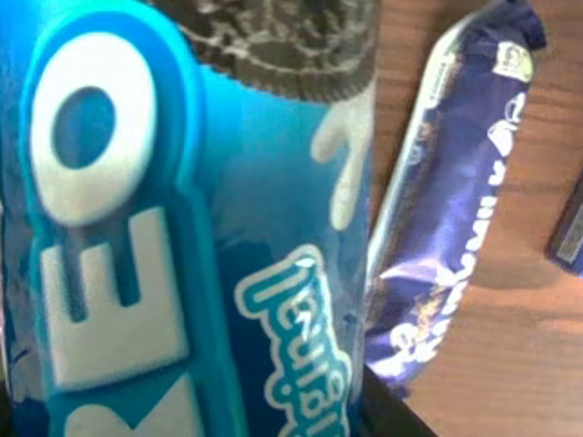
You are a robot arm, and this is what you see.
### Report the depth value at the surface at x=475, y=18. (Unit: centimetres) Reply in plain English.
Seen from the camera, the surface at x=475, y=18 lies at a depth of 19.5 centimetres.

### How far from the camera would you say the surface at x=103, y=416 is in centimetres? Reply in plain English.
In camera coordinates, the surface at x=103, y=416 has a depth of 6.0 centimetres.

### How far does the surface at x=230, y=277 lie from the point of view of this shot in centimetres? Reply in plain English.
The image puts the surface at x=230, y=277 at a depth of 5.9 centimetres.

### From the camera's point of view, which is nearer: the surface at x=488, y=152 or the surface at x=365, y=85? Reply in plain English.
Of the surface at x=488, y=152 and the surface at x=365, y=85, the lower depth value goes to the surface at x=365, y=85.

